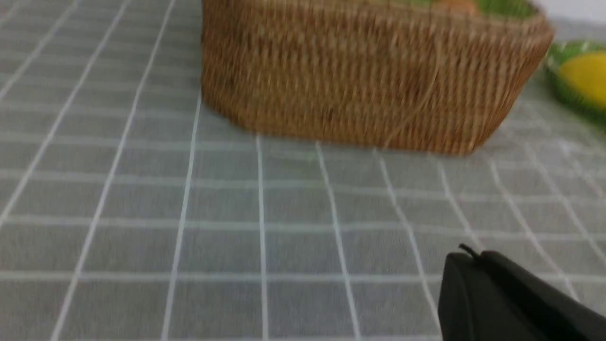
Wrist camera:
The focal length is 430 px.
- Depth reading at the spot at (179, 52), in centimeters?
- Roughly 41.3 centimetres.
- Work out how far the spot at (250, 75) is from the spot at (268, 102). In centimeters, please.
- That's roughly 2.4 centimetres.
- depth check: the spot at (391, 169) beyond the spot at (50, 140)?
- yes
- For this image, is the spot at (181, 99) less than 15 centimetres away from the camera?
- no
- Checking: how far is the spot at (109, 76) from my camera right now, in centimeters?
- It's roughly 36.1 centimetres from the lens.
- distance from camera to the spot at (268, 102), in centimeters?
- About 32.2 centimetres from the camera.
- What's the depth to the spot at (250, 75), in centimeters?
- 31.0 centimetres.
